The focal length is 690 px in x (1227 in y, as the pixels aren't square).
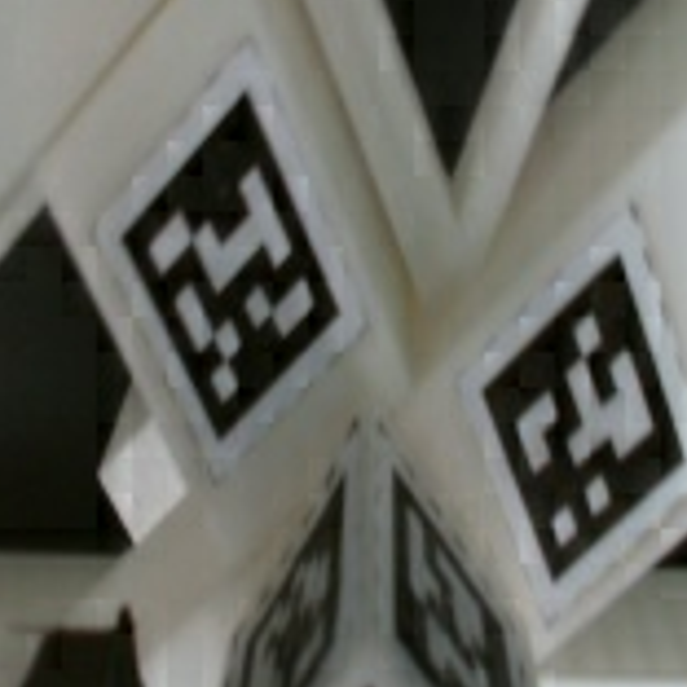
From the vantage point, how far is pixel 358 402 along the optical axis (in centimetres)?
9.0

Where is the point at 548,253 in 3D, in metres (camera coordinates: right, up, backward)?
(0.025, 0.006, -0.084)

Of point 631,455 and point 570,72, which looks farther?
point 570,72

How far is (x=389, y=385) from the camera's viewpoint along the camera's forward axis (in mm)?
90

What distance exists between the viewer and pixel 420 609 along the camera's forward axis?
74 millimetres

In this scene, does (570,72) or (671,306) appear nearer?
(671,306)

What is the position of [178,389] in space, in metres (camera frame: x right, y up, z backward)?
(-0.021, -0.003, -0.092)

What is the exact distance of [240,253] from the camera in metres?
0.09

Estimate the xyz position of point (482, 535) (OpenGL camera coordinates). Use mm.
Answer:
(19, -15, -93)

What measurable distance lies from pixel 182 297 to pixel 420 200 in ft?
0.10

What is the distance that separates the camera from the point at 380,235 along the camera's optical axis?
0.299 feet

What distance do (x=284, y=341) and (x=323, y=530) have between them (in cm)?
1.5

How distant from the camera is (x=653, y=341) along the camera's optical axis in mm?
85

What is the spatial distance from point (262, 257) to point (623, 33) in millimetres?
59

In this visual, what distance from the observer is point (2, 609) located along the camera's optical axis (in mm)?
189

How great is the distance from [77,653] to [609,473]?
6.5 cm

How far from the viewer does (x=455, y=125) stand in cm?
17.9

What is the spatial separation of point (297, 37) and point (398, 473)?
33 millimetres

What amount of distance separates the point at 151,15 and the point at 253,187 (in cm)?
1.6

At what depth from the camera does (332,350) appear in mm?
89
